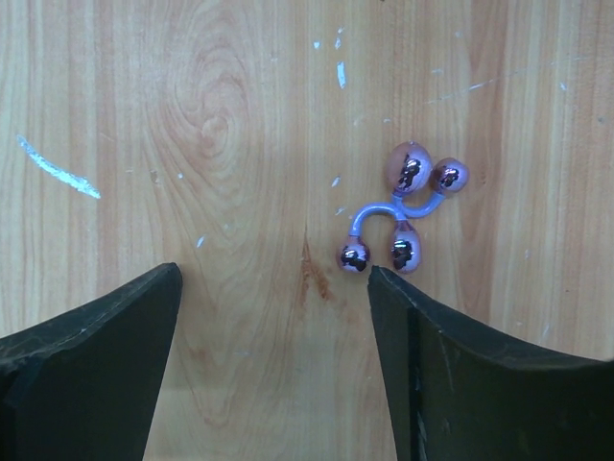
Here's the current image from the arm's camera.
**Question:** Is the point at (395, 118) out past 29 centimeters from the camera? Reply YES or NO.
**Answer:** NO

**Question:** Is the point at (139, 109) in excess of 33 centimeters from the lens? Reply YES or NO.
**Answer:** NO

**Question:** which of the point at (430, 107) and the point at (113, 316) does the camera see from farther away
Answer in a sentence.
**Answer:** The point at (430, 107) is farther.

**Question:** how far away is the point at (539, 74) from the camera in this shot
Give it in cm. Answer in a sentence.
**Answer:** I'd say 15.4 centimeters.

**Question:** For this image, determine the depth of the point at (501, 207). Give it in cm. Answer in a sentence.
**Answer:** The camera is 16.0 centimeters from the point at (501, 207).

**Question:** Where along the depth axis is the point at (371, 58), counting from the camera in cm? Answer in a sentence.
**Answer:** The depth is 14.8 centimeters.

